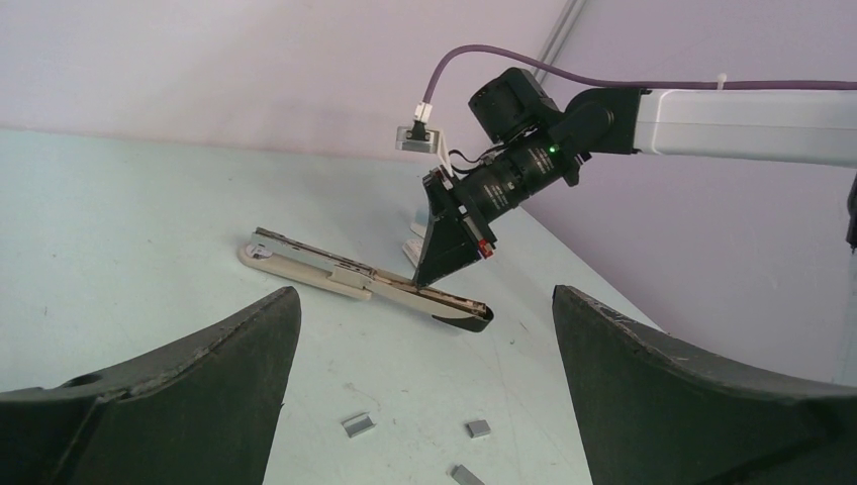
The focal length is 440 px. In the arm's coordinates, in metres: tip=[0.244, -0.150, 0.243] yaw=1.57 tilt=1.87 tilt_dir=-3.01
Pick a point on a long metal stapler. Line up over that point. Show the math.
Long metal stapler: at (275, 253)
Where the gripper would land: below the picture
Offset right in the picture ≈ -0.090 m
Offset up in the picture ≈ 0.282 m
Picture right, in the arm's axes = (cos(yaw), sin(yaw)) = (cos(1.57), sin(1.57)) = (0.001, 1.000)
Picture up, in the arm's axes = (-sin(yaw), cos(yaw)) = (-1.000, 0.001)
Move = offset right × picture right + offset up × picture up = -0.090 × (0.001, 1.000) + 0.282 × (-1.000, 0.001) = (-0.282, -0.090) m
Target = tip + move = (0.244, -0.150) + (-0.282, -0.090) = (-0.038, -0.240) m
Length of the move = √((-0.282)² + (-0.090)²) = 0.296 m
Lined up already (within 0.02 m)? 0.296 ≥ 0.02, so no
